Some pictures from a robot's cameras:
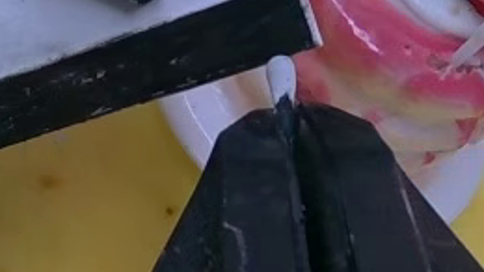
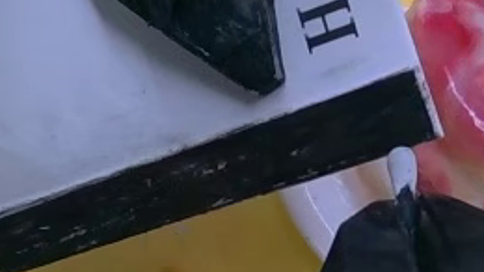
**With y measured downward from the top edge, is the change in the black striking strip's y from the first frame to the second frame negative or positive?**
Positive

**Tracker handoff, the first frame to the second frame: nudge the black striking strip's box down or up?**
Down

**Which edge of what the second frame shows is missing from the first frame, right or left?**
Left

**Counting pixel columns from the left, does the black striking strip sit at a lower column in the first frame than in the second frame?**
Yes

